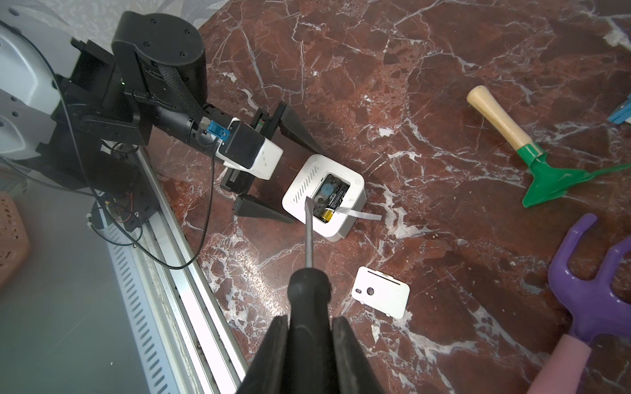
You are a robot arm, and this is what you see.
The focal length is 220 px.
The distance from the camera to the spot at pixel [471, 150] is 28.5 cm.
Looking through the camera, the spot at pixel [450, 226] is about 26.4 cm away.
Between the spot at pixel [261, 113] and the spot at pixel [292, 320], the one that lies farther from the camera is the spot at pixel [261, 113].
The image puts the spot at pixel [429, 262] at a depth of 25.9 cm.
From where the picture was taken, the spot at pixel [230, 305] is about 31.0 cm away.
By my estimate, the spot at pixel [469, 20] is 34.5 cm from the camera.
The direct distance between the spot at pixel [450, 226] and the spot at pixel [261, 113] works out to 25.8 cm.
